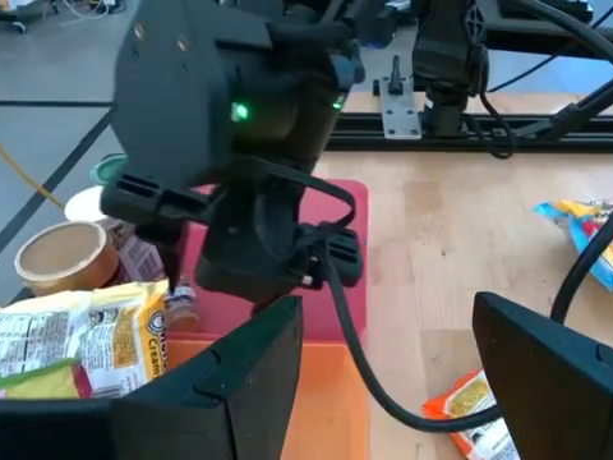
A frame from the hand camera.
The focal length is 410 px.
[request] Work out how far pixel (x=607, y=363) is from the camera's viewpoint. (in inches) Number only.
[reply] 2.4
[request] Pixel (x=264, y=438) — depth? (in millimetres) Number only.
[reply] 76
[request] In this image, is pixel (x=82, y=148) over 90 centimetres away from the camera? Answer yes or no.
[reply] yes
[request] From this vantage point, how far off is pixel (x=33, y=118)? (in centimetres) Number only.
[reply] 251.1
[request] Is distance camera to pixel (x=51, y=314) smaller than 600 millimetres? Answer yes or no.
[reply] yes
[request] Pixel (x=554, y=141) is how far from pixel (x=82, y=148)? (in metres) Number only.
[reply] 2.293
